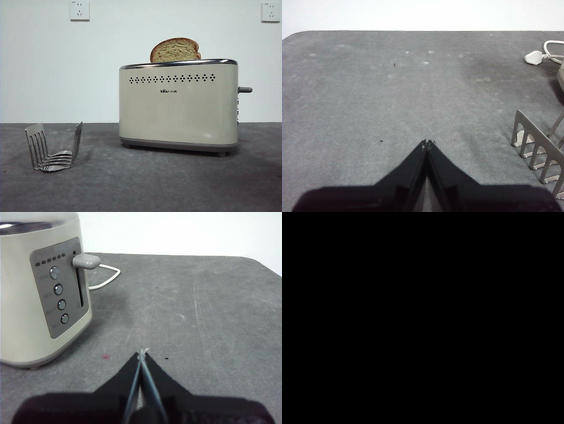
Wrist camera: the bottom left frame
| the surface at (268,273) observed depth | 590 mm |
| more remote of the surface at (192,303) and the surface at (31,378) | The surface at (192,303) |
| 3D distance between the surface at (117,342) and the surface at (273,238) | 681 mm |
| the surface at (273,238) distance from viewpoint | 679 mm |
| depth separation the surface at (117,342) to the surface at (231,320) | 60 mm |
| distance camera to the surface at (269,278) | 560 mm |
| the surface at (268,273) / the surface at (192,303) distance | 324 mm |
